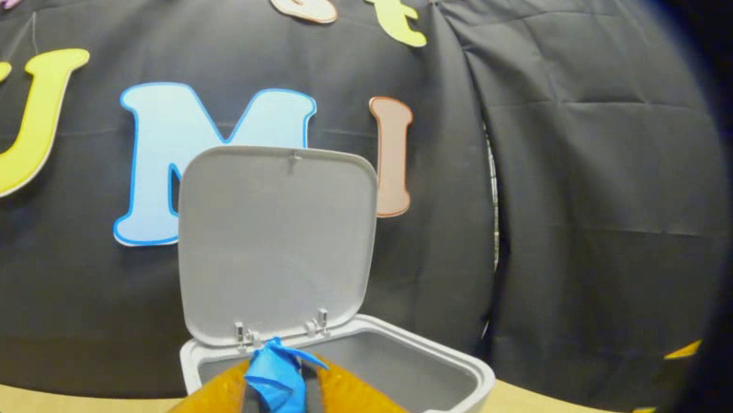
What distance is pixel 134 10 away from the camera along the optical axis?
0.373m

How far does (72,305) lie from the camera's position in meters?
0.314

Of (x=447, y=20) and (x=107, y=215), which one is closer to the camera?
(x=107, y=215)

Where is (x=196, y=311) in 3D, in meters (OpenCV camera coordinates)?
(-0.150, 0.111, 0.229)

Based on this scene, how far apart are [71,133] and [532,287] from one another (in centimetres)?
118.1

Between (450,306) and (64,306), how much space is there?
1.010m

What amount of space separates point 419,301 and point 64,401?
3.080ft

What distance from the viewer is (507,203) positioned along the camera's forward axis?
90.3cm

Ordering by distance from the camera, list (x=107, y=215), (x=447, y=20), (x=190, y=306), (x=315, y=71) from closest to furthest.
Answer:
(x=190, y=306) → (x=107, y=215) → (x=315, y=71) → (x=447, y=20)

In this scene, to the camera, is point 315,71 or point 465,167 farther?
point 465,167

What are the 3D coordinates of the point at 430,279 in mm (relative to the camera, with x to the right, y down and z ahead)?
(193, 232, 849)

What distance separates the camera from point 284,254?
0.284 metres

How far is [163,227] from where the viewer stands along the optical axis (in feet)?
1.404

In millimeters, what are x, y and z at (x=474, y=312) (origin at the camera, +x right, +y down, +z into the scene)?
(388, 385, 928)

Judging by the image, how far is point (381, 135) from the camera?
75.0 cm

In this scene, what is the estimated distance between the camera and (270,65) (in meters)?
0.572

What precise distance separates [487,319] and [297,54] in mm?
1053

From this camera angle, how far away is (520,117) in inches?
36.77

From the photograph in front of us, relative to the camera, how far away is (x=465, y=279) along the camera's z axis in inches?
36.53

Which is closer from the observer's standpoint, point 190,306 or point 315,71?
point 190,306

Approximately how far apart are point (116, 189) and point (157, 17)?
1.436 feet

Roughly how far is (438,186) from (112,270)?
2.745 feet

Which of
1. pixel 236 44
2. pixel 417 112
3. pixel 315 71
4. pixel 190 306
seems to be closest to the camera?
pixel 190 306
